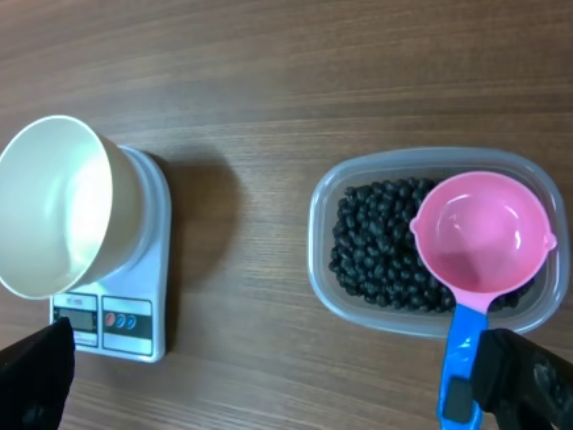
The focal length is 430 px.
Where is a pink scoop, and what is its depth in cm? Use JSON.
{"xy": [479, 225], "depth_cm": 26.6}
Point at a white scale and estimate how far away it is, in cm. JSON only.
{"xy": [114, 307], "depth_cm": 43.5}
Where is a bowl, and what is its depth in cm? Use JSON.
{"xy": [435, 162], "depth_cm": 28.3}
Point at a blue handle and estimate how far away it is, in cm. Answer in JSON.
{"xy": [459, 350], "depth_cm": 25.1}
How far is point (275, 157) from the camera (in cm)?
41.1
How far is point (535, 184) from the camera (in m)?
0.26
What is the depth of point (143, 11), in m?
0.51
